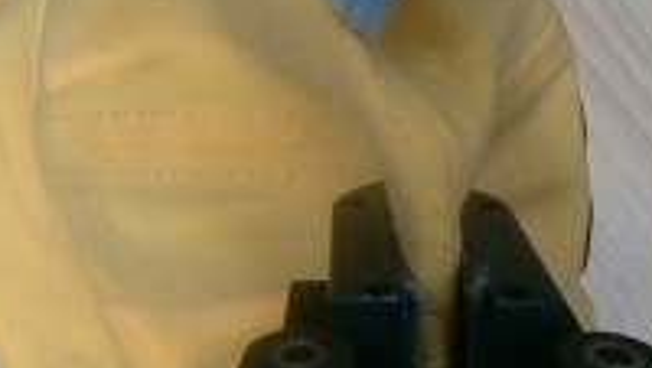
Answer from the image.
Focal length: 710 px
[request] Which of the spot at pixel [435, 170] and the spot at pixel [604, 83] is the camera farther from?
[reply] The spot at pixel [604, 83].
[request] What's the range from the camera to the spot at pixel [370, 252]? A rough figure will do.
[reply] About 9 cm.
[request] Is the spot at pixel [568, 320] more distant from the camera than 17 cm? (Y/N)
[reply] N.
